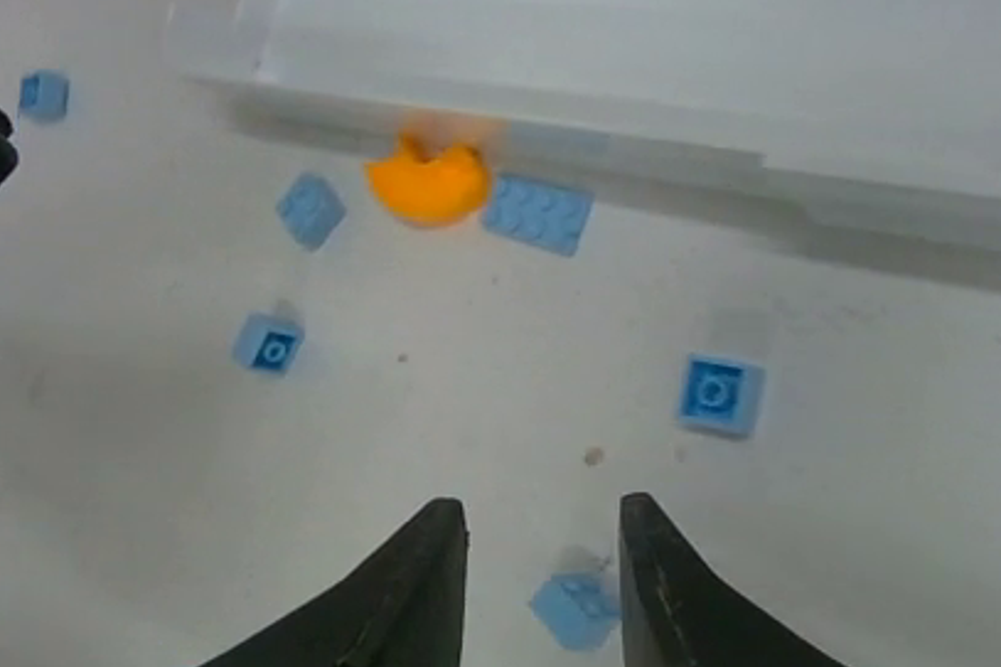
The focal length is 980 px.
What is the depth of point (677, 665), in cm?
8.3
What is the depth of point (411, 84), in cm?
28.7
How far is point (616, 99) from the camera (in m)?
0.250
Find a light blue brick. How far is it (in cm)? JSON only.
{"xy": [574, 604], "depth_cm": 22.9}
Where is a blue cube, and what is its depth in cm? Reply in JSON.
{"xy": [721, 397], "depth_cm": 22.1}
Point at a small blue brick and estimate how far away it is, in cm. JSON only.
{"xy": [534, 212], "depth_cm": 26.0}
